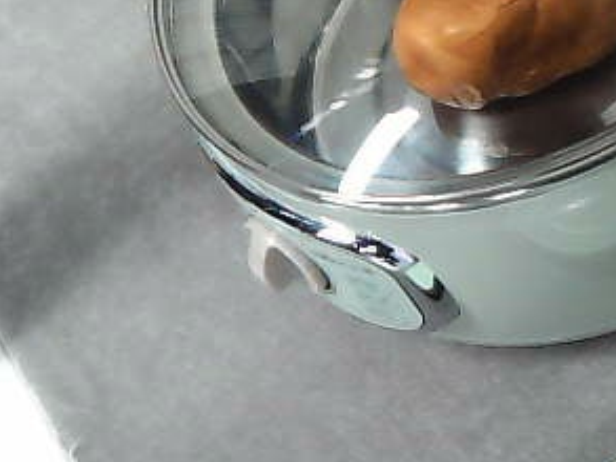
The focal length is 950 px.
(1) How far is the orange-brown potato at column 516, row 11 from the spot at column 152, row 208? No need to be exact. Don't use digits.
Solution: Two hundred forty millimetres.
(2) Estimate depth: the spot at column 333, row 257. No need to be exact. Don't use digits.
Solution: Three hundred twenty-seven millimetres.
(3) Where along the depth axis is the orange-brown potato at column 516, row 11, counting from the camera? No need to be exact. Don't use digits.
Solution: Three hundred forty-six millimetres.
